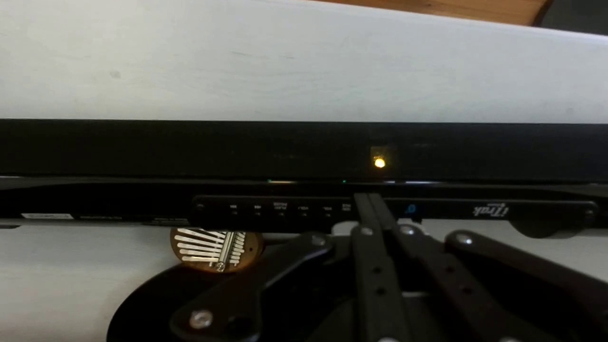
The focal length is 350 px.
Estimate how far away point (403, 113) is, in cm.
26.5
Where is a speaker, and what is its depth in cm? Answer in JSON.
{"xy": [284, 150], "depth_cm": 20.8}
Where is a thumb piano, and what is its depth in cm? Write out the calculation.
Position in the image: (216, 249)
Opposite edges: (172, 248), (259, 254)
Size in pixels = √((259 − 172)² + (254 − 248)²) = 87 px
Physical size ≈ 6.6 cm
Depth = focal length × physical size ÷ size in pixels = 350 × 6.6 ÷ 87 = 26.6 cm
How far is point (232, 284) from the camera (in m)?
0.098
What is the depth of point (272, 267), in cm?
10.6
